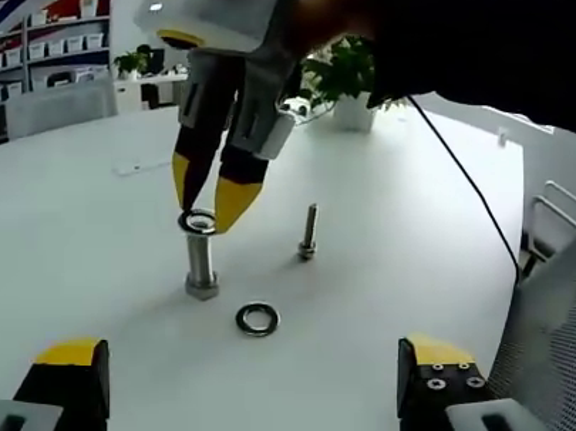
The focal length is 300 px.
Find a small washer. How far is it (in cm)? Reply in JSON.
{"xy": [258, 306], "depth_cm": 25.0}
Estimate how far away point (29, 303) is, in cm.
22.6
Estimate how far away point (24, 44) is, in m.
3.02
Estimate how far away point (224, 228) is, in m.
0.22
